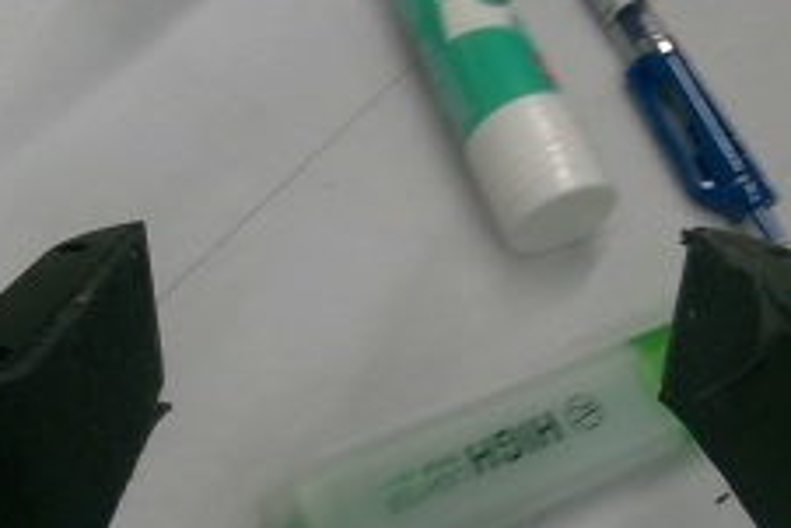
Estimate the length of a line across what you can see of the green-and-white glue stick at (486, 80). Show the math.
Real size ≈ 2.3 cm
Edges: (443, 102), (537, 55)
Size in the image = √((537 − 443)² + (102 − 55)²) = 105 px
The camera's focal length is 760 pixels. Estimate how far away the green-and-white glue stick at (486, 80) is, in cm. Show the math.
Distance from the camera = focal length × real size / size in the image = 760 × 2.3 / 105 = 16.6 cm
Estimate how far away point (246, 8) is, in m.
0.204
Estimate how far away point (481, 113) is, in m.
0.167
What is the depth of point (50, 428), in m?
0.079
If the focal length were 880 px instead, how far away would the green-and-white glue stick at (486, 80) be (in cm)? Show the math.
Distance from the camera = focal length × real size / size in the image = 880 × 2.3 / 105 = 19.3 cm
